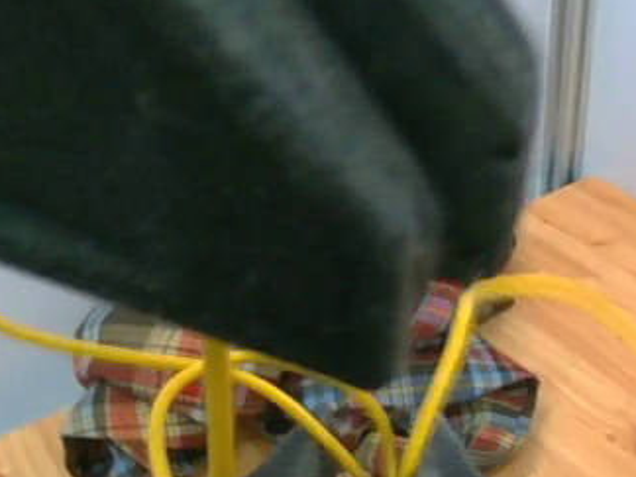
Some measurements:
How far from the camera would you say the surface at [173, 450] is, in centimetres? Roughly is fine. 54 cm.
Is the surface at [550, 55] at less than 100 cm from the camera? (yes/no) Yes.
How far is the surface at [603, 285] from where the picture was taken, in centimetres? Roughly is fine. 71 cm.
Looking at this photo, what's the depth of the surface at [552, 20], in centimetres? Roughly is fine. 80 cm.
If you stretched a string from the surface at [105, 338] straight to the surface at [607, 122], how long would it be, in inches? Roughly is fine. 21 in.
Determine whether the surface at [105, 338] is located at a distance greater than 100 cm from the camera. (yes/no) No.
